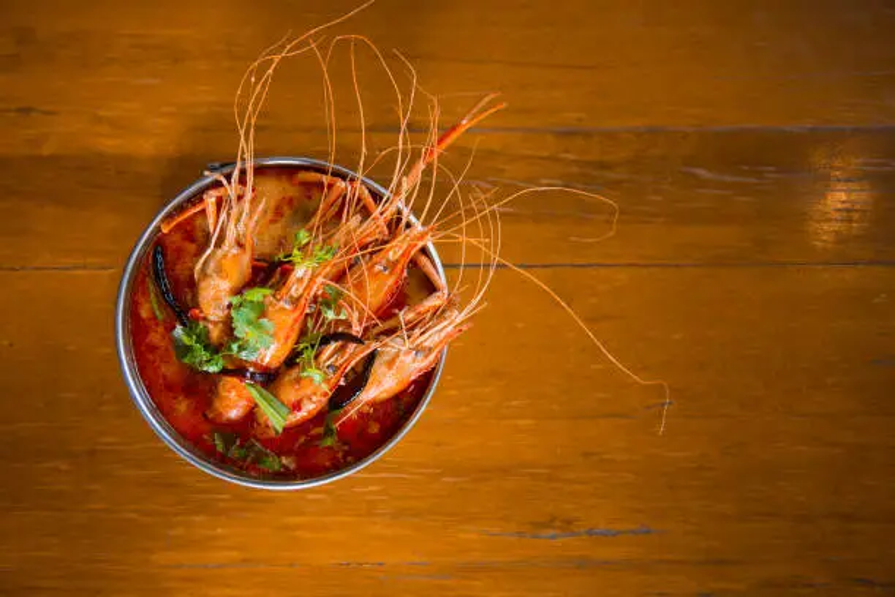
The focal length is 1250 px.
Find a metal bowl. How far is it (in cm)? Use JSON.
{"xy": [148, 401], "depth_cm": 68.0}
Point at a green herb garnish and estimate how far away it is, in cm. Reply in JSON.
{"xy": [250, 324], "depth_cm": 66.5}
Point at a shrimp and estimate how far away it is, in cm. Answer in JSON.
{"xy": [337, 366], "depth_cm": 68.9}
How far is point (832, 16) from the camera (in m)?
0.784
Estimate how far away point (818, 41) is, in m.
0.785
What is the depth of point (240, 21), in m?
0.759
